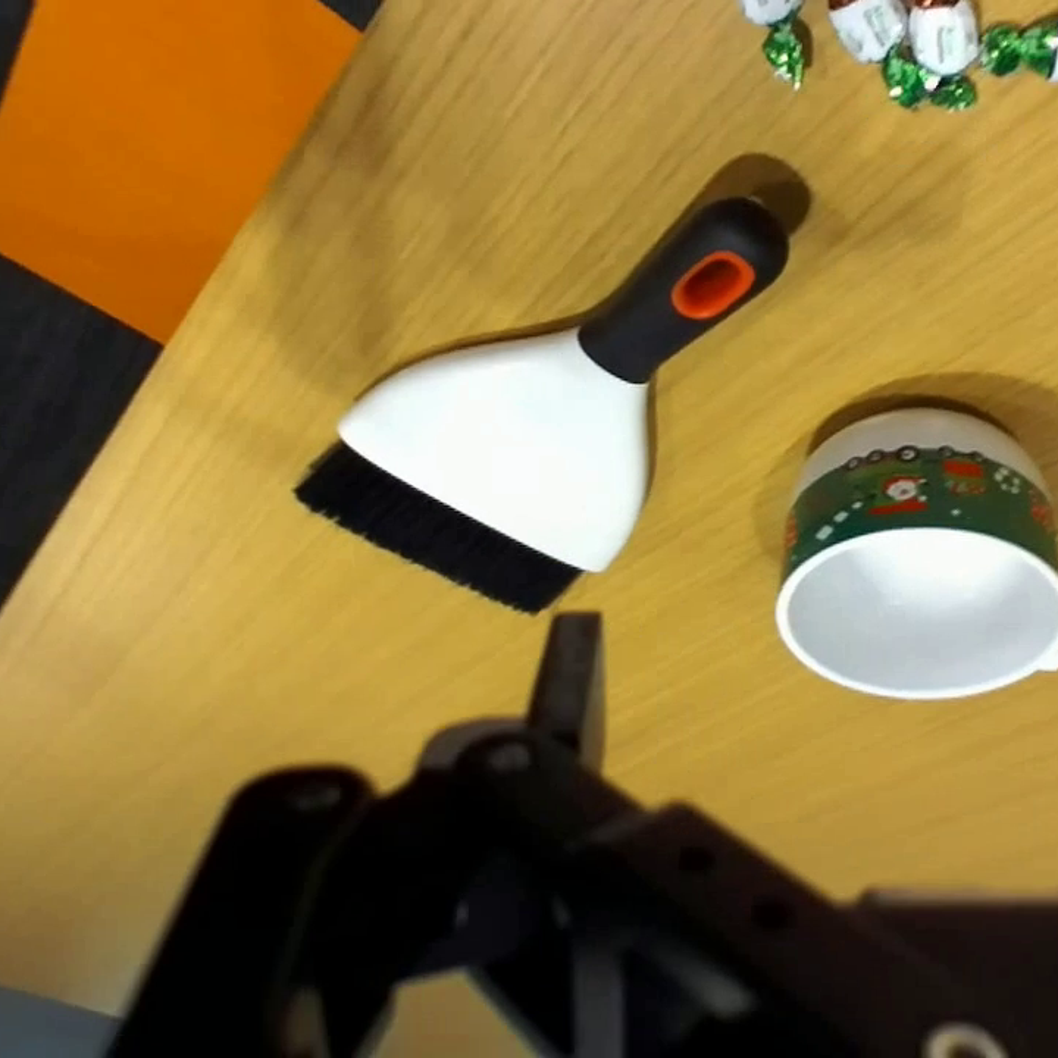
The physical width of the brush handle comes out to three centimetres.
The brush handle sits forty centimetres from the camera.
